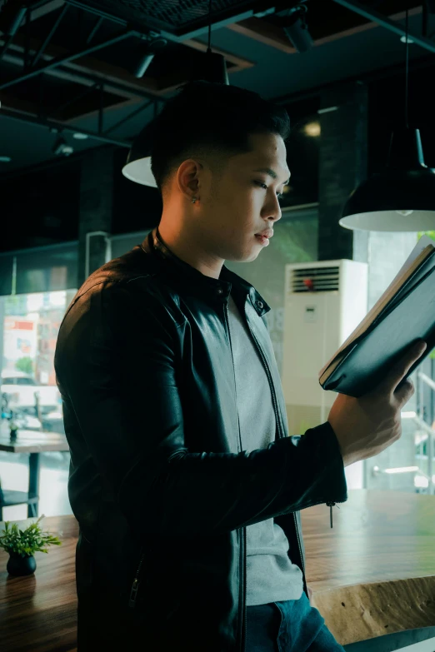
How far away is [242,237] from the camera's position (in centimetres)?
118

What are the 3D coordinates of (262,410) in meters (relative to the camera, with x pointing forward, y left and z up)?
(1.25, -0.08, -0.15)

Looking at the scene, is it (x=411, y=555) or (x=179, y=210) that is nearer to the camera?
(x=179, y=210)

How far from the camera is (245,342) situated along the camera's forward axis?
1.31m

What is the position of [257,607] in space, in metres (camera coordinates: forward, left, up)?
(1.14, -0.06, -0.46)

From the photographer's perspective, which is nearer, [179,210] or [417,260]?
[417,260]

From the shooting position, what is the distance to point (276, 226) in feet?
21.9

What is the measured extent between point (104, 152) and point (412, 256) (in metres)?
7.73

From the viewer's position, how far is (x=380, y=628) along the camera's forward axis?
1.83 meters

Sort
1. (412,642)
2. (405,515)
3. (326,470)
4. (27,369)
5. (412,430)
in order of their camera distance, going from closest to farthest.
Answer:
1. (326,470)
2. (412,642)
3. (405,515)
4. (412,430)
5. (27,369)

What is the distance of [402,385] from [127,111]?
264 inches

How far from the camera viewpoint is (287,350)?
19.1 feet

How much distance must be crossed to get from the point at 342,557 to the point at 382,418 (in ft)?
3.86

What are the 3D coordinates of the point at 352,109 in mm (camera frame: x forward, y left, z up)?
(6000, -1163, 1872)

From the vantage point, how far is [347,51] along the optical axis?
5.54 m

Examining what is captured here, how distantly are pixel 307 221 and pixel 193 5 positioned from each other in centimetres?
349

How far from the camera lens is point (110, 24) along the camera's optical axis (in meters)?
5.82

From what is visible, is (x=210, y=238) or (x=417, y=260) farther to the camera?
(x=210, y=238)

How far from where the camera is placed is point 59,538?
2.25 metres

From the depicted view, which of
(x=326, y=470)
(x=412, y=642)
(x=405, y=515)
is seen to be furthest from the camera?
(x=405, y=515)

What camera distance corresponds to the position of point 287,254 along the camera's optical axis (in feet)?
21.9

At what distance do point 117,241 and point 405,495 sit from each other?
19.4ft

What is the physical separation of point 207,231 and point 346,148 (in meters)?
5.12
